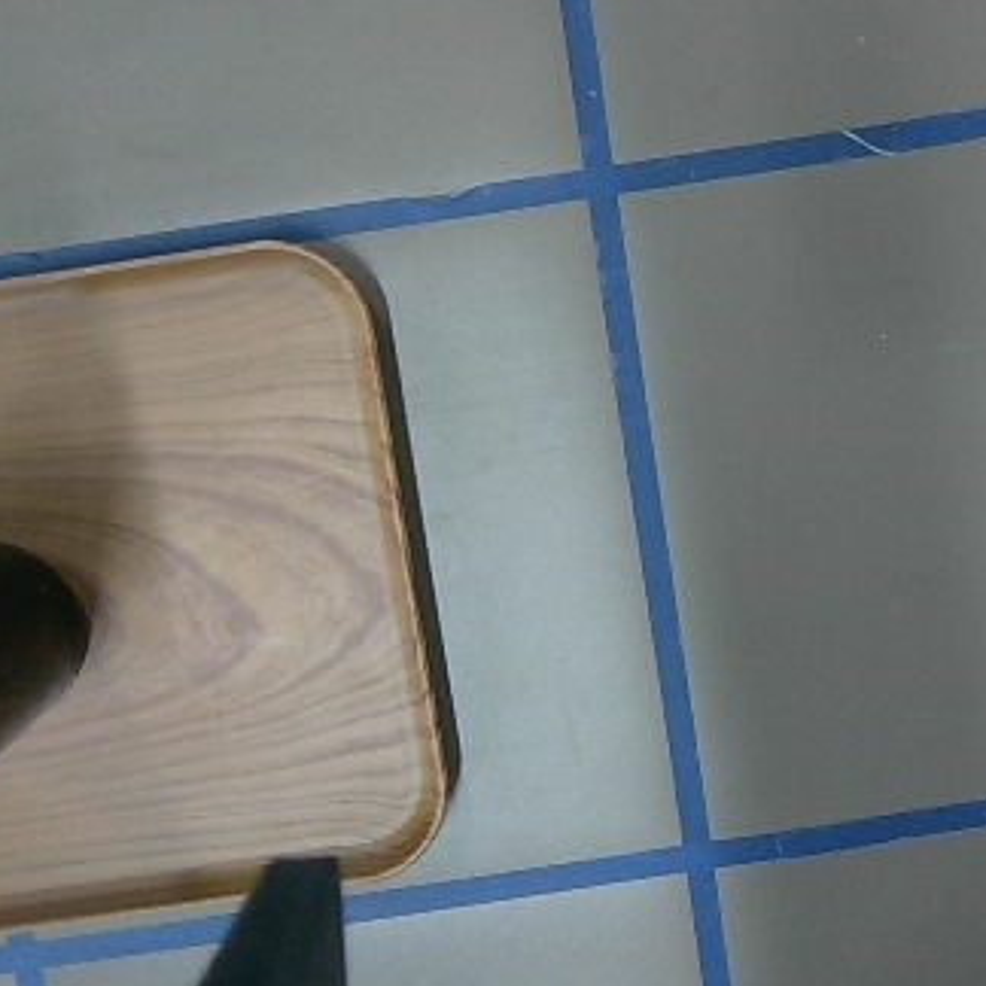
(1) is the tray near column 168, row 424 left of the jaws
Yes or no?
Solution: Yes
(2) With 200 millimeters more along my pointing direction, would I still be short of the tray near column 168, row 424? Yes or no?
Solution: Yes
